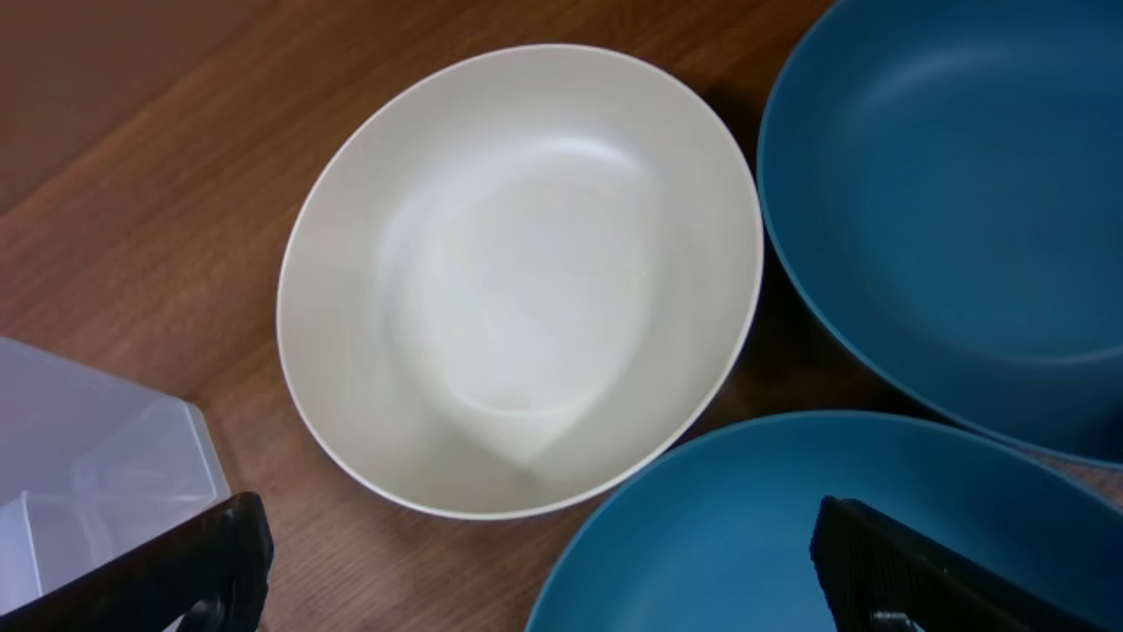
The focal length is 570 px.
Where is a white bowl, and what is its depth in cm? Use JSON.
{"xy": [523, 257], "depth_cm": 27.7}
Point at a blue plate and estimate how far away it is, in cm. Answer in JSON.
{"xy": [688, 559], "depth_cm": 20.6}
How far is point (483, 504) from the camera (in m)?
0.20
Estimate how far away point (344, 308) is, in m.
0.27
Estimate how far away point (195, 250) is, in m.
0.34
